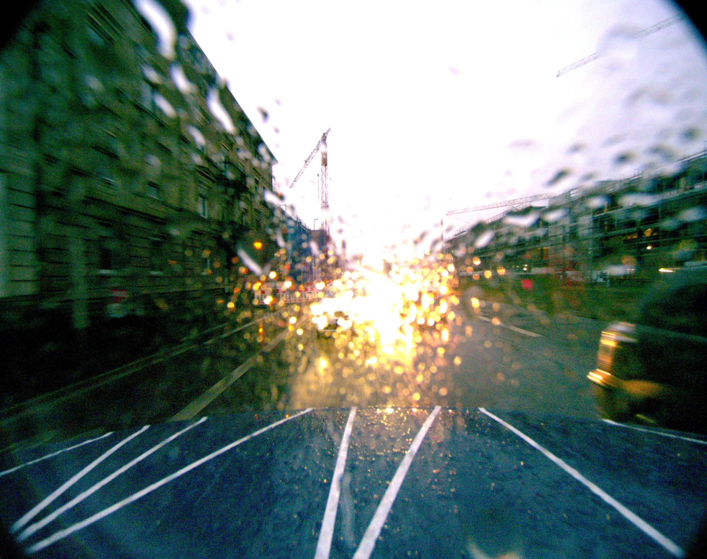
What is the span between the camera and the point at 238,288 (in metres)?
19.6

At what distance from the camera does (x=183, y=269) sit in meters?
13.5

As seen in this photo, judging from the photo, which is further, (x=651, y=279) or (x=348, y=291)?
(x=651, y=279)

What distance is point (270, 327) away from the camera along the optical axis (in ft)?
47.3

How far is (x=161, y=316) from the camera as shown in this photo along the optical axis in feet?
34.7

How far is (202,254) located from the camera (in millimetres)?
15435

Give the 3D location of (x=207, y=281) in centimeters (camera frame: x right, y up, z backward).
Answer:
(-921, 4, -1550)

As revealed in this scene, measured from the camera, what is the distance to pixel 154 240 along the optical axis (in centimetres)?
1195

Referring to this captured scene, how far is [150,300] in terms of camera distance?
1126 centimetres

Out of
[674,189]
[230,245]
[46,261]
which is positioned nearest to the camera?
[46,261]

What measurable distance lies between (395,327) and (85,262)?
35.9 ft

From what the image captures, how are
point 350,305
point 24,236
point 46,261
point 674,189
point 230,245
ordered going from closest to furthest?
point 350,305
point 24,236
point 46,261
point 230,245
point 674,189

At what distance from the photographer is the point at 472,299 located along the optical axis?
14.3 meters

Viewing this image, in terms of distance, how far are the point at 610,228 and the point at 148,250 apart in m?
66.5

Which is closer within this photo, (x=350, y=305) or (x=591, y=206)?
(x=350, y=305)

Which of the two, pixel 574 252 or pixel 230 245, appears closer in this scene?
pixel 230 245

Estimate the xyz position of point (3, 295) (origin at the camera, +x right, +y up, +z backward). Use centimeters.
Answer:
(-953, -35, -674)

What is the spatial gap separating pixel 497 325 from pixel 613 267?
54.1 meters

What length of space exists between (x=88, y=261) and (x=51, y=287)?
1378mm

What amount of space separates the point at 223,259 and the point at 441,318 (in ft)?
54.7

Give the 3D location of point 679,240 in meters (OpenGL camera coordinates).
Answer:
(46.57, 6.02, -35.62)

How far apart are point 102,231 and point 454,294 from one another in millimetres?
18211

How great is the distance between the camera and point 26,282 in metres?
7.12
